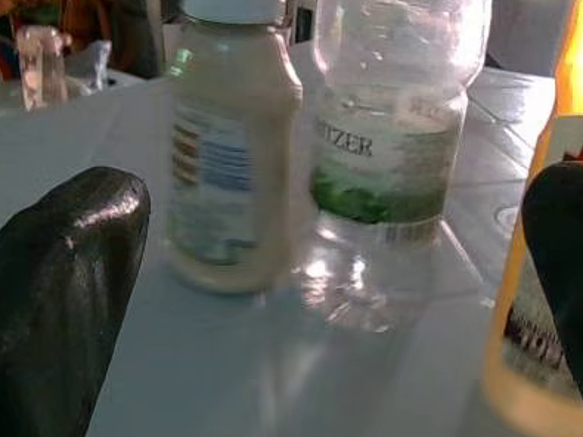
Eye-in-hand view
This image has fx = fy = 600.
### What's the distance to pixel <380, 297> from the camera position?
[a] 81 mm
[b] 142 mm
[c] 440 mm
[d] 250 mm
d

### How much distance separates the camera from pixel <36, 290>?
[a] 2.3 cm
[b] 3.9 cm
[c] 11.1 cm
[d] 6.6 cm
d

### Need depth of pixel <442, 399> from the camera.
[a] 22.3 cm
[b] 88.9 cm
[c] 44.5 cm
a

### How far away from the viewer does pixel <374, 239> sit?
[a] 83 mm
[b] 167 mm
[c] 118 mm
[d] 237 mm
d

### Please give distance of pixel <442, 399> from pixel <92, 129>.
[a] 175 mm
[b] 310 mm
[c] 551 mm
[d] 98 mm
b

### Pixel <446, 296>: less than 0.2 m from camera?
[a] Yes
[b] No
b

